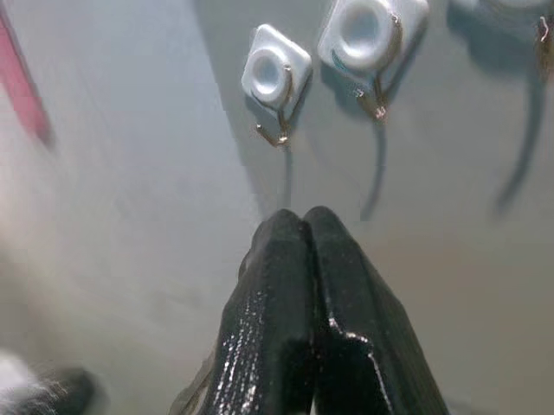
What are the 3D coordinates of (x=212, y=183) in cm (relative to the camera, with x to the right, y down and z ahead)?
(-4.9, -1.3, 26.1)

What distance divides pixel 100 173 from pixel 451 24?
0.405 meters

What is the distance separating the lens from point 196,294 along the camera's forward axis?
356mm

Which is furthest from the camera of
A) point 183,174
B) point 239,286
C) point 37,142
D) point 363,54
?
point 37,142

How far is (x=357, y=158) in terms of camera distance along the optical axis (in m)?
0.165

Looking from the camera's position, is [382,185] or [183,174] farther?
[183,174]

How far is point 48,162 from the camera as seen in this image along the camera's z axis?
548 millimetres

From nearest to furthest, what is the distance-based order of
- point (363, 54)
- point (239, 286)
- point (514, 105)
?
1. point (239, 286)
2. point (514, 105)
3. point (363, 54)

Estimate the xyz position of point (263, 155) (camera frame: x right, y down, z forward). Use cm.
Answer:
(-0.9, -2.8, 20.9)

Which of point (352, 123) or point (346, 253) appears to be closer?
point (346, 253)

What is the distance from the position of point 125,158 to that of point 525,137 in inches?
13.31

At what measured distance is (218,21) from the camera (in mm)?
195

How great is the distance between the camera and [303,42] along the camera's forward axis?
6.35 inches

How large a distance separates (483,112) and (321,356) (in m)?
0.108

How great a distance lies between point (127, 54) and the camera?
0.278 m

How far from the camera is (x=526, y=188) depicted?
0.122 m

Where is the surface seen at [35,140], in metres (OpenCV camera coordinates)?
(-0.386, -0.097, 0.547)

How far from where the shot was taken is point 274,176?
0.686 feet

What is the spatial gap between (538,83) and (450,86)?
2.7 cm

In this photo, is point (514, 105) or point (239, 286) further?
point (514, 105)

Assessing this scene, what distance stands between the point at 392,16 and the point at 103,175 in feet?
1.256

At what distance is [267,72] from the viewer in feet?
0.585

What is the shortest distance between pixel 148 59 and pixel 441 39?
0.213m
